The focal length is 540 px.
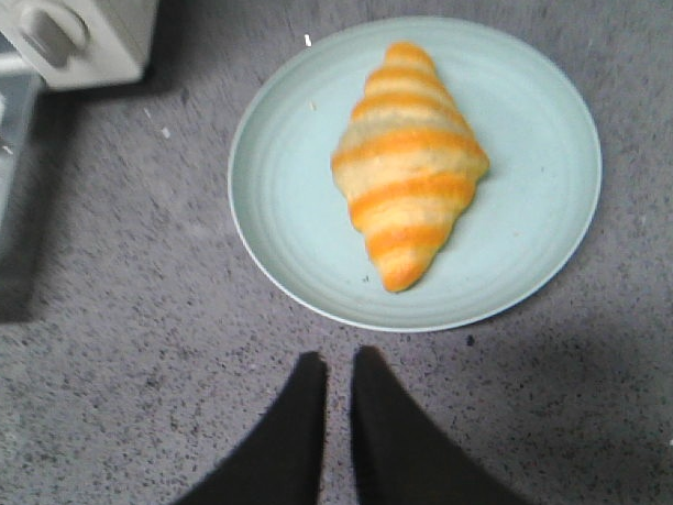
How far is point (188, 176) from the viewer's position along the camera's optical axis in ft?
1.122

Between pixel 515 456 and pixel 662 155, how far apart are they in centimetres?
18.4

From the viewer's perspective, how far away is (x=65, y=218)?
0.342 metres

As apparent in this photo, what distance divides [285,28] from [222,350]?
0.231 m

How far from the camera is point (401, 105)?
11.17 inches

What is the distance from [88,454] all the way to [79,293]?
0.300 feet

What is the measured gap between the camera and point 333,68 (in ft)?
1.118

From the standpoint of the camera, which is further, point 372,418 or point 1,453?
point 1,453

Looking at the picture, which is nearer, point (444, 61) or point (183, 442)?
point (183, 442)

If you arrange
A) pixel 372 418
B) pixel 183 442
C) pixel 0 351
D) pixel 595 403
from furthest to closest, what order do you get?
pixel 0 351 > pixel 183 442 > pixel 595 403 > pixel 372 418

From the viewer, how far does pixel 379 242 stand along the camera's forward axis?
0.902ft

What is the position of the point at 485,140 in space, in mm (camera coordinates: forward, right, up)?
(316, 88, 66)

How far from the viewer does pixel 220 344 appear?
0.295 metres

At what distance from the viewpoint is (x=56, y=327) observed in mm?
313

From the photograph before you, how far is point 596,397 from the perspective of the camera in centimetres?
25.7

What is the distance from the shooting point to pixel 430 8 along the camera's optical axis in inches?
14.49

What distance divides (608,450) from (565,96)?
0.602 ft

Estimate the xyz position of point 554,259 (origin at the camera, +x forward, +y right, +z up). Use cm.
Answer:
(26.4, 10.7, -0.3)

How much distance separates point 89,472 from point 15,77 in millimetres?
242

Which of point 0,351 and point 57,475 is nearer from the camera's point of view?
point 57,475

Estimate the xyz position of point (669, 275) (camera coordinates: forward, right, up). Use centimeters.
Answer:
(27.3, 16.9, -1.2)

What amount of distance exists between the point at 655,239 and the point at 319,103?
207 millimetres

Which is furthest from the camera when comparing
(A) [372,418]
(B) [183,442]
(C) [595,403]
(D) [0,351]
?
(D) [0,351]
